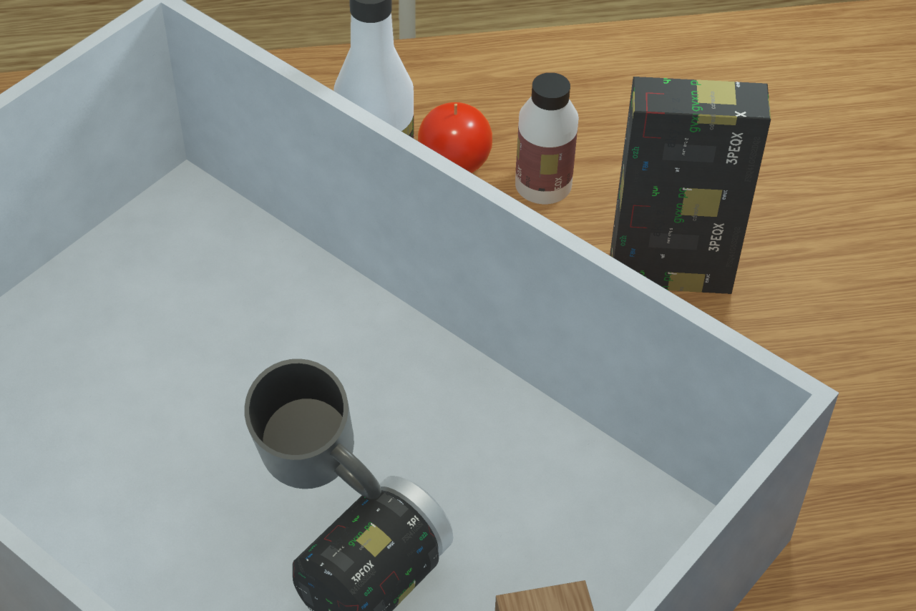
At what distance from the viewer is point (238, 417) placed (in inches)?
45.68

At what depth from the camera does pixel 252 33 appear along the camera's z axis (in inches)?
108.81

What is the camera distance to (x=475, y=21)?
279.2 cm

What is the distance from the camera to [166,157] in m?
1.308

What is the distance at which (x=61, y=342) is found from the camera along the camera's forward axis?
3.948ft

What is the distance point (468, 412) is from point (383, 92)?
0.244 m

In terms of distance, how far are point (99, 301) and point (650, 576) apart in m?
0.475

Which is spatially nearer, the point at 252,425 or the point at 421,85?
the point at 252,425

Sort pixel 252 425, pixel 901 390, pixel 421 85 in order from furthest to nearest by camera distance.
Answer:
pixel 421 85
pixel 901 390
pixel 252 425

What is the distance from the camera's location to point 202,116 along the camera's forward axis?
1269mm

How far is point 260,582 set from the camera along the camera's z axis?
1071mm

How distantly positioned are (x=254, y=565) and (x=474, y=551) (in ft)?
0.495

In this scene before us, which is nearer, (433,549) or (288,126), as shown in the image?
(433,549)

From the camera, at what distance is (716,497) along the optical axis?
1.110m

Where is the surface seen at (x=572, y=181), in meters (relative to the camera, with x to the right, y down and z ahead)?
(0.096, -0.104, 1.326)

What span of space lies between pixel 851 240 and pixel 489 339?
1.062 ft

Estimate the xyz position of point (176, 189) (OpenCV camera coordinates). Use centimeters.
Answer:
(-23.3, -9.6, 131.0)
